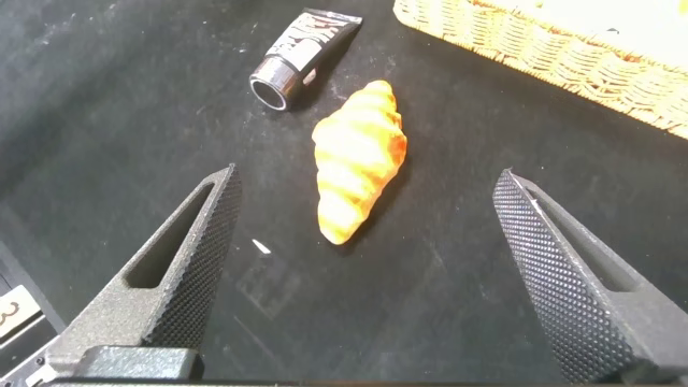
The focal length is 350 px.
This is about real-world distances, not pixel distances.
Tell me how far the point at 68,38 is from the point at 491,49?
0.578m

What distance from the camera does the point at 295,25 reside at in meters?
0.376

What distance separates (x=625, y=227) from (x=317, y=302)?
0.247 metres

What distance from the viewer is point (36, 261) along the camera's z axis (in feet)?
1.306

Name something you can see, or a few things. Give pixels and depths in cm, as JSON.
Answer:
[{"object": "croissant", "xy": [360, 156], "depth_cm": 28.7}, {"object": "tube", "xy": [301, 54], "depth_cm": 34.3}]

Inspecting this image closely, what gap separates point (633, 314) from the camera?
0.077 m

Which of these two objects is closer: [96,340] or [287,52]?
[96,340]

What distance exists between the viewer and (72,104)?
459 millimetres

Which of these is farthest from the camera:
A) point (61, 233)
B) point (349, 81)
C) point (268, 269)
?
point (61, 233)

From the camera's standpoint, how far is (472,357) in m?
0.260

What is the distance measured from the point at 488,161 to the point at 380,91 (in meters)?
0.114

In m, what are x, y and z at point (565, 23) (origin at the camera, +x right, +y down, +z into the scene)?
(0.160, -0.124, 0.246)

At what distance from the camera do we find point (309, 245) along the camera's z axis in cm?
32.0

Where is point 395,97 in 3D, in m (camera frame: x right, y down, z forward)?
(0.050, -0.094, 0.330)

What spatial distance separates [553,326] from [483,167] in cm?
22.1

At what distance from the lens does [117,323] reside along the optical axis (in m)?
0.075

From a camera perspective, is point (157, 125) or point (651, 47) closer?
point (651, 47)

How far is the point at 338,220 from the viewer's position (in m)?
0.294
